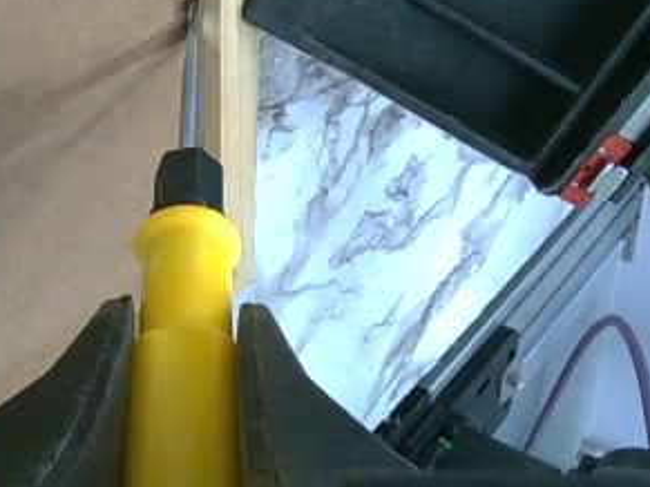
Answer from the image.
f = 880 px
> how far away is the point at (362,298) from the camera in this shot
The point at (362,298) has a depth from the camera of 0.370m.
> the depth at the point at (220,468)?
The point at (220,468) lies at roughly 0.109m from the camera.
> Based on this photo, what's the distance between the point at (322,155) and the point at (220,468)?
The actual distance between the point at (322,155) and the point at (220,468) is close to 0.208m.
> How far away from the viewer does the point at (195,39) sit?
The camera is separated from the point at (195,39) by 0.203m.
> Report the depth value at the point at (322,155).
From where the picture was taken, the point at (322,155) is about 0.309m away.
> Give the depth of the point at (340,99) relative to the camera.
The scene depth at the point at (340,99) is 0.307m.
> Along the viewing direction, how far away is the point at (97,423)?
The point at (97,423) sits 0.092m from the camera.
